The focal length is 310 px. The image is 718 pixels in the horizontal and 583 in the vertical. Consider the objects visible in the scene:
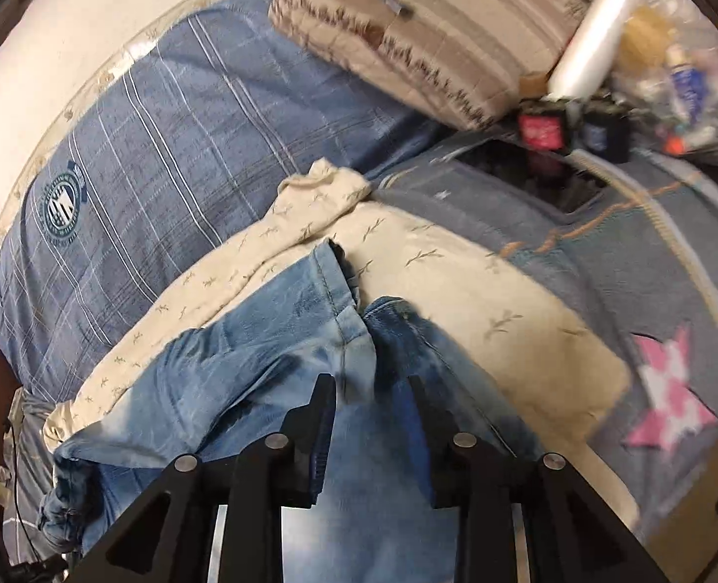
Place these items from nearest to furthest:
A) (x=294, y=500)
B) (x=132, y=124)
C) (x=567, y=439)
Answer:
(x=294, y=500) < (x=567, y=439) < (x=132, y=124)

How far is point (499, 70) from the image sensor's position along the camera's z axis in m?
0.236

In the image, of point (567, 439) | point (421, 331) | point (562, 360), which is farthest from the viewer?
point (421, 331)

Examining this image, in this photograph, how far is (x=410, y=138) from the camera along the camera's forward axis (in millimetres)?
415

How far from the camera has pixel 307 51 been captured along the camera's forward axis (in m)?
0.356

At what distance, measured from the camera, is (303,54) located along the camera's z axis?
0.356m

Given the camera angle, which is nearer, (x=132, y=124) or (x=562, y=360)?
(x=562, y=360)

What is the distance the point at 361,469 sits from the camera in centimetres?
13.3

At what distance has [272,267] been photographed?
0.985ft

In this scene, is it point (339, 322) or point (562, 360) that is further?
point (339, 322)

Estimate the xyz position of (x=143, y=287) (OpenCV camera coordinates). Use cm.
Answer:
(-35.2, -1.1, 41.3)

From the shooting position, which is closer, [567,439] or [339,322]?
[567,439]

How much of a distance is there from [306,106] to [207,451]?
1.385ft

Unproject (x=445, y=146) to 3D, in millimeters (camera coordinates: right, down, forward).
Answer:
(118, -200, 377)

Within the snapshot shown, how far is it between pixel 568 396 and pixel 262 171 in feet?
1.403

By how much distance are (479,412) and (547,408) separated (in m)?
0.039

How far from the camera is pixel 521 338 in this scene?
5.87 inches

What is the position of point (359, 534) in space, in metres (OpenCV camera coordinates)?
(0.000, 0.115, 0.112)

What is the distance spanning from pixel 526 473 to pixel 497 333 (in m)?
0.101

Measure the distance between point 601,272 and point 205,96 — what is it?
51.4 cm

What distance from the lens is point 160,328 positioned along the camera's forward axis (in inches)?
14.41

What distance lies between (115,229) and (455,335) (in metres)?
0.520

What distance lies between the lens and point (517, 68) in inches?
9.25
